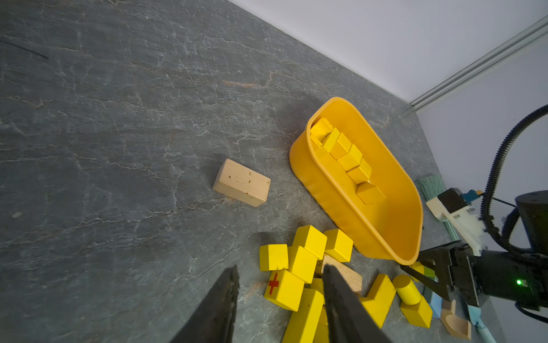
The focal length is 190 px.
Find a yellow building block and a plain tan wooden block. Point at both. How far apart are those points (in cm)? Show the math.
Yellow building block: at (299, 331), depth ≈ 19.9 cm
Plain tan wooden block: at (238, 182), depth ≈ 21.7 cm
Difference across the image ≈ 15.8 cm
Depth difference = 21.7 − 19.9 = 1.8 cm
Distance = √(difference across the image² + depth difference²) = √(15.8² + 1.8²) = 15.9 cm
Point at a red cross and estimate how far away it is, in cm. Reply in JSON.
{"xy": [273, 283], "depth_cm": 21.3}
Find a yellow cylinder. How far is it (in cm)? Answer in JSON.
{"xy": [406, 288], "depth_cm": 30.3}
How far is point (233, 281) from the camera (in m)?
0.09
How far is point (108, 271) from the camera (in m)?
0.16
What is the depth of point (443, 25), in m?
0.50
